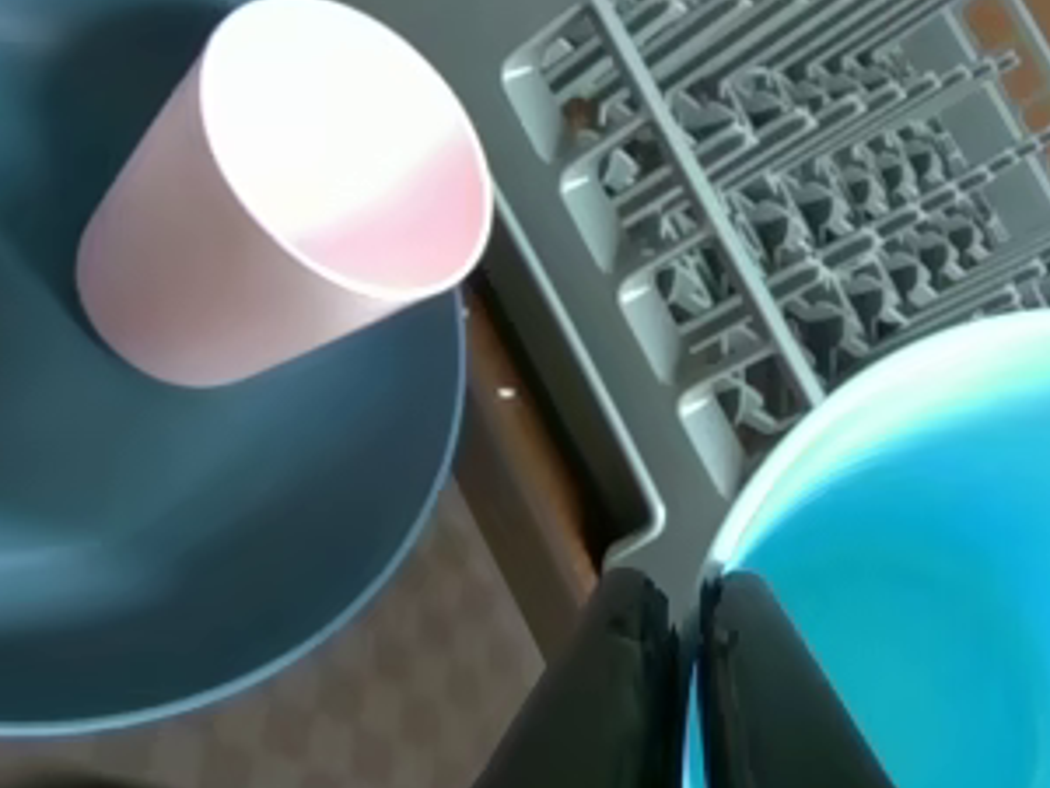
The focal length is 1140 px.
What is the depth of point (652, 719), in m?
0.073
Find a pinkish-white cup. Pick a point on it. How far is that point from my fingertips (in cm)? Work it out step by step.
Where the fingertips would meet: at (658, 628), depth ≈ 9.5 cm
Pinkish-white cup: at (222, 218), depth ≈ 23.0 cm
Ahead = object depth - fingertip depth = 23.0 - 9.5 = 13.5 cm
Right of the fingertips ≈ -9.0 cm
Down from the fingertips ≈ -3.5 cm
Total distance = sqrt(ahead^2 + right^2 + down^2) = sqrt(13.5^2 + (-9.0)^2 + (-3.5)^2) = 16.6 cm
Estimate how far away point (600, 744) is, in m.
0.064
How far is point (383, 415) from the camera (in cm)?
29.6
